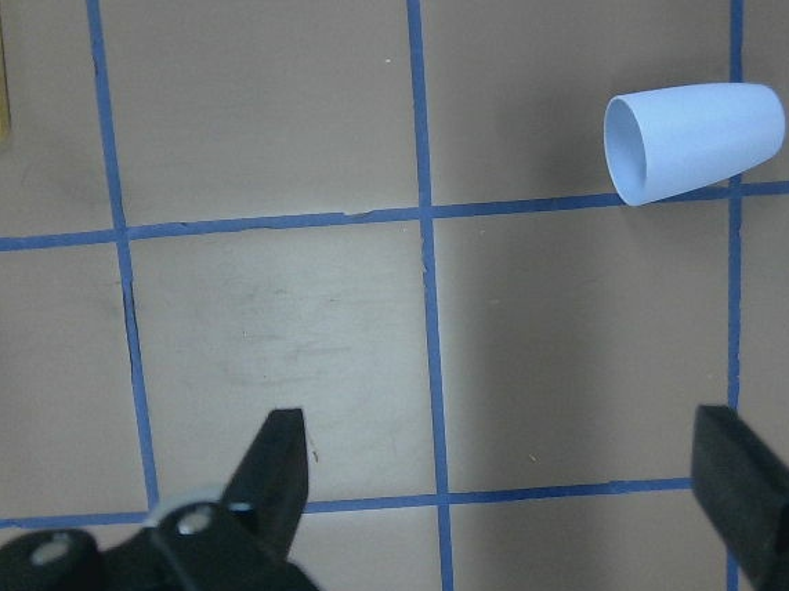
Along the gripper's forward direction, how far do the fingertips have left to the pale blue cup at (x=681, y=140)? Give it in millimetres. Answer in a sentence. Along the gripper's pointing direction, the pale blue cup at (x=681, y=140) lies ahead of the fingertips by 299 mm.
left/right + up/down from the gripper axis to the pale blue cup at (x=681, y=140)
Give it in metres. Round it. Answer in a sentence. The in-plane displacement from the gripper axis to the pale blue cup at (x=681, y=140) amounts to 0.14 m to the right and 0.06 m up.
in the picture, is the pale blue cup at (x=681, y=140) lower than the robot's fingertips No.
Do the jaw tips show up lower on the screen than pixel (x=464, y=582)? No.
